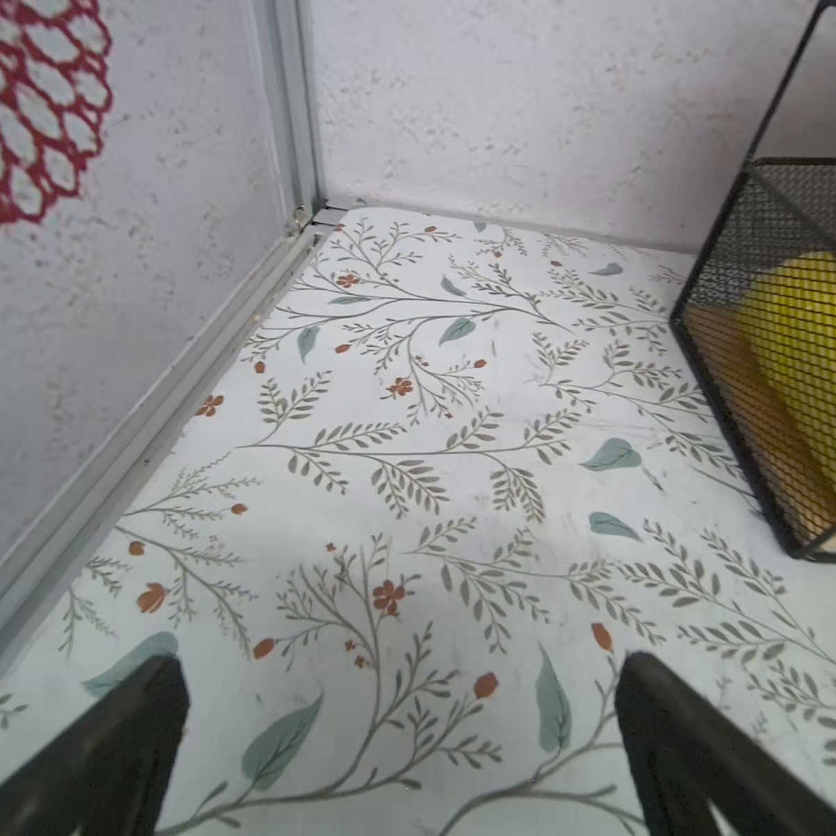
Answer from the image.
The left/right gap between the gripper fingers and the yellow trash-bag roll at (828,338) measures 0.173 m right.
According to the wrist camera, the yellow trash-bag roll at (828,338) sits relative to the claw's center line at 0.027 m up.
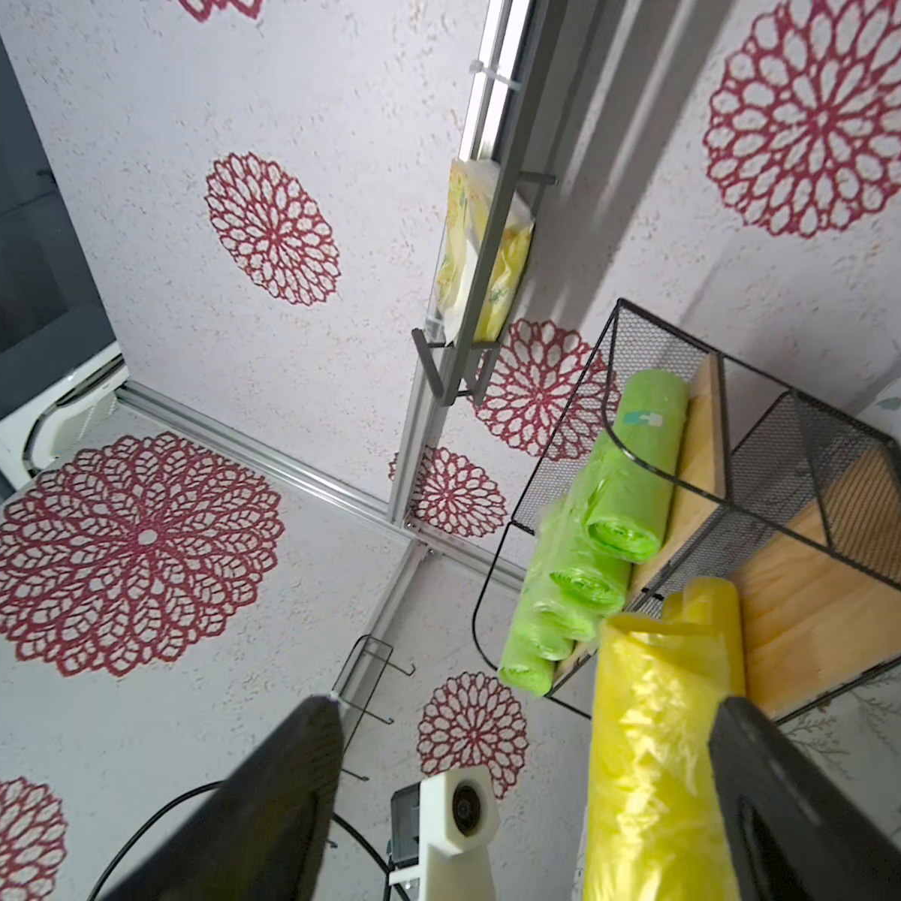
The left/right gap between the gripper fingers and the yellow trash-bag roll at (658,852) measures 0.044 m right.
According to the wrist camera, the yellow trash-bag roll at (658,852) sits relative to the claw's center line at 0.101 m down.
